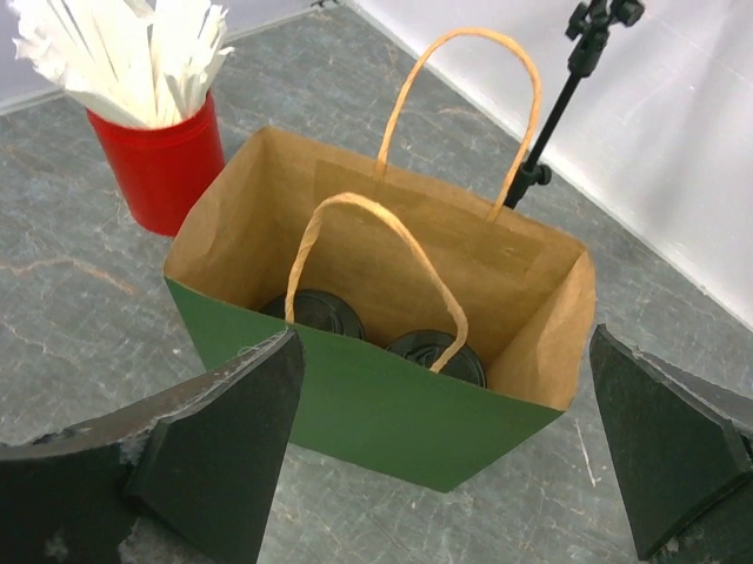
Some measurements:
Test item: indicate whether the green paper bag at (421, 425) is located left or right of the gripper.
left
Is the TCP nearer the red cup at (168, 161) or the black lid at (421, 346)?
the black lid
Along the line the hand is pointing, how far ahead of the fingertips does the green paper bag at (421, 425) lie?
0.053 meters
